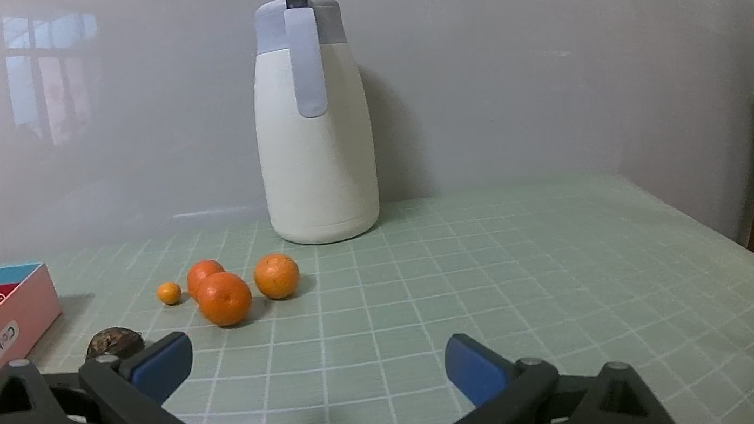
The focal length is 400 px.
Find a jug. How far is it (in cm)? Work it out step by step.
Pixel: (316, 146)
Edge pixels: (255, 123), (367, 108)
Size in the image = sqrt((367 - 255)**2 + (123 - 108)**2) = 113 px
True size ~ 11.8 cm
Distance from the camera = focal length * true size / size in the image = 400 * 11.8 / 113 = 41.8 cm
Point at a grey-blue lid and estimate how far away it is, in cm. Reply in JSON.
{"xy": [270, 32], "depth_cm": 36.1}
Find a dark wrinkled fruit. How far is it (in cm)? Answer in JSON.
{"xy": [114, 341], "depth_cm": 25.7}
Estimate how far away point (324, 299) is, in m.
0.330
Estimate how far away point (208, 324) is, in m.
0.314
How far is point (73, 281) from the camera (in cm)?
42.2
